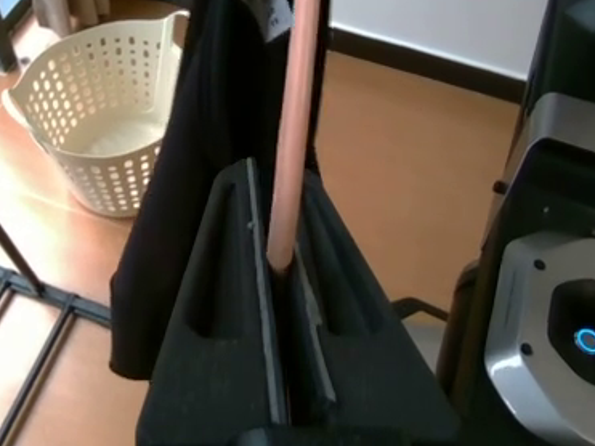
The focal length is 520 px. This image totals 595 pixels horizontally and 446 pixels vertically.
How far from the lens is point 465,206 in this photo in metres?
1.477

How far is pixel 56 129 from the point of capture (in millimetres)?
1228

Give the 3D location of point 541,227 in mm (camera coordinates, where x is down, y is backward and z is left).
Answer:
(2, -406, -175)

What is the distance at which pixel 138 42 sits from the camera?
1190 millimetres

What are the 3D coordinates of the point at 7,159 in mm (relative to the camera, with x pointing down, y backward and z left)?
(-170, -1312, 783)

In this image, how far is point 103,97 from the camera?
1279mm

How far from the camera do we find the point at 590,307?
1.221ft

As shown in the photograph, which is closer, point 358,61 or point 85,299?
point 85,299

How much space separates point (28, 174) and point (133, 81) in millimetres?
379

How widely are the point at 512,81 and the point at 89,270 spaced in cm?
132.2

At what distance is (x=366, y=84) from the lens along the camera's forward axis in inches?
65.34

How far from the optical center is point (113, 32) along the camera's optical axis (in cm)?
115.9

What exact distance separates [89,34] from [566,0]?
998 mm

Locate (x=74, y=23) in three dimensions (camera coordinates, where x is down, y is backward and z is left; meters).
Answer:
(-0.614, -1.501, 0.683)

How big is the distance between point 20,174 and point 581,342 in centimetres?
132.3

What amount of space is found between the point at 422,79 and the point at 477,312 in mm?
1443

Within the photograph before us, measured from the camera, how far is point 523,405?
329 mm

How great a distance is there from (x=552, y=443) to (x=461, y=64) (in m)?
1.474

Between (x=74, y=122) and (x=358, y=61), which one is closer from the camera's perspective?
(x=74, y=122)

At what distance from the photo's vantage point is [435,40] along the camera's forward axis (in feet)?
5.243

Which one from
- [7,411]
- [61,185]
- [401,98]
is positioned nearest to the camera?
[7,411]

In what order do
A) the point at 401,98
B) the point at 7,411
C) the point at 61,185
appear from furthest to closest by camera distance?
the point at 401,98, the point at 61,185, the point at 7,411
